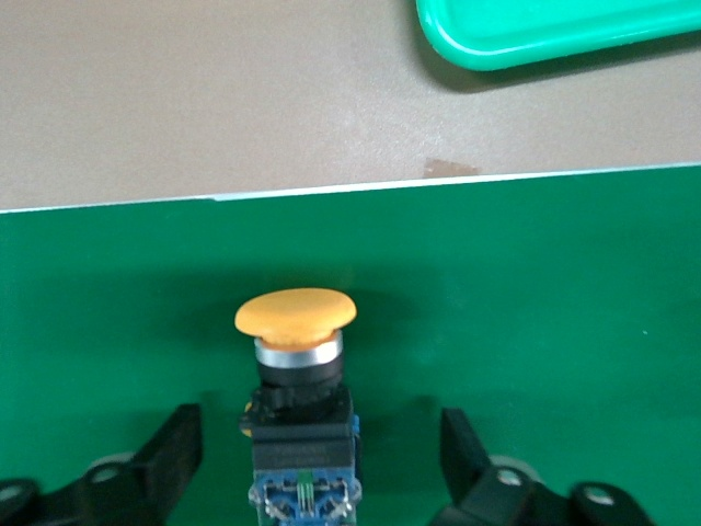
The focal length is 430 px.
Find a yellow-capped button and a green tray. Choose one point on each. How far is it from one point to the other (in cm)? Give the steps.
Yellow-capped button: pixel (292, 320), depth ≈ 13.3 cm
Green tray: pixel (483, 35), depth ≈ 20.7 cm
Offset across the image ≈ 15.5 cm
Depth offset = 20.7 - 13.3 = 7.4 cm
Distance = √(offset across the image² + depth offset²) = √(15.5² + 7.4²) = 17.2 cm
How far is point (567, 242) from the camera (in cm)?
14.9
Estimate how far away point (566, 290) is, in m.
0.151
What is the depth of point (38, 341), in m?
0.155
